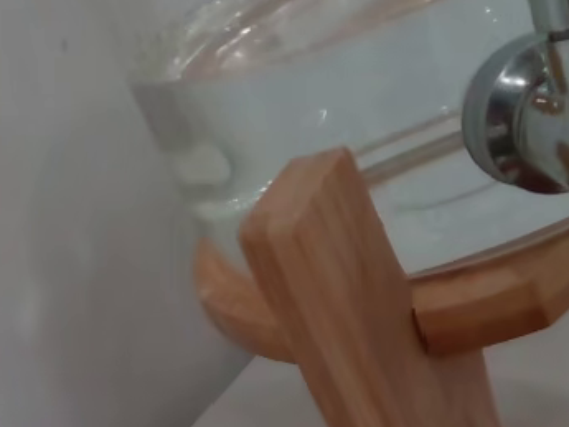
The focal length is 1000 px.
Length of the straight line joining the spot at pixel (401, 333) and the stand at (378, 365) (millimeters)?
13 millimeters

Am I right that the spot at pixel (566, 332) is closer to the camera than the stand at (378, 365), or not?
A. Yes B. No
B

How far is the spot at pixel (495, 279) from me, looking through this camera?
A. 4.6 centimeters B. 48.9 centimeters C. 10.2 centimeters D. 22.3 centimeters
D

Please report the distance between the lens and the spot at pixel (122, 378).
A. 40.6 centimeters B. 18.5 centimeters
A

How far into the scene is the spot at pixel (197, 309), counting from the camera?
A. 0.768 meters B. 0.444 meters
B

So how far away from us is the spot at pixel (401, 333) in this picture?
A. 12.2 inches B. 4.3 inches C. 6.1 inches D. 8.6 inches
D

